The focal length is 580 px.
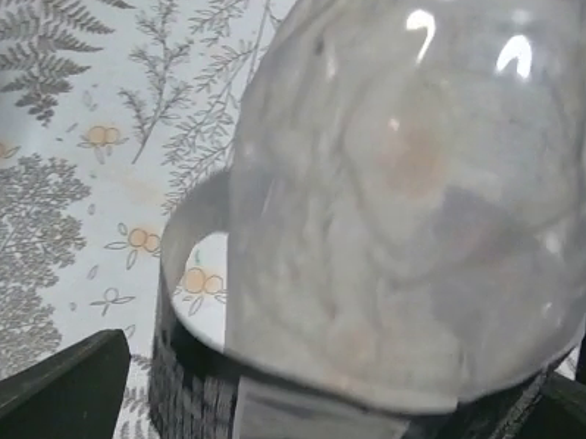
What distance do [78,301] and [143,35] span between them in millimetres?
150

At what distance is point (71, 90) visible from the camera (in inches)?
12.49

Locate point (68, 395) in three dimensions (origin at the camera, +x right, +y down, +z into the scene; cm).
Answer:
(-4.3, 3.4, 10.7)

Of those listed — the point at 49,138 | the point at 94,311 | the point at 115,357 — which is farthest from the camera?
the point at 49,138

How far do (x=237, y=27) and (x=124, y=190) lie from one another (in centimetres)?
11.2

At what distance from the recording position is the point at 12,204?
0.975ft

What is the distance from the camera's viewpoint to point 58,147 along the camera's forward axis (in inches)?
12.10

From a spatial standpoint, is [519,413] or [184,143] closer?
[519,413]

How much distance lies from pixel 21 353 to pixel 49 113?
126mm

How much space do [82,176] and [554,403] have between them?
26.3cm

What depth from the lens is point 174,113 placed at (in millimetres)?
315

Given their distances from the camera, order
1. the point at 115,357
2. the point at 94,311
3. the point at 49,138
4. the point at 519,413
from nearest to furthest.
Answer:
the point at 519,413
the point at 115,357
the point at 94,311
the point at 49,138

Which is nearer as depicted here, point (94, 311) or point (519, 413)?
point (519, 413)

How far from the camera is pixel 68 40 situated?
326 millimetres

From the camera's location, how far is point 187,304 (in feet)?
0.933

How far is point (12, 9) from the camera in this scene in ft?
1.086

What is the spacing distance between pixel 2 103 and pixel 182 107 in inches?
3.78

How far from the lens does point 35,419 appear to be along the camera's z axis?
95mm

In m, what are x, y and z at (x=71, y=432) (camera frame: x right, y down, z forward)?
(-0.043, 0.041, 0.108)

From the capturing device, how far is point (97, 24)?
33.0cm

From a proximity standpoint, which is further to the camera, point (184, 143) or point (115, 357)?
point (184, 143)

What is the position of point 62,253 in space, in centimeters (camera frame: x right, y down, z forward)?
(-11.6, 1.7, 29.0)
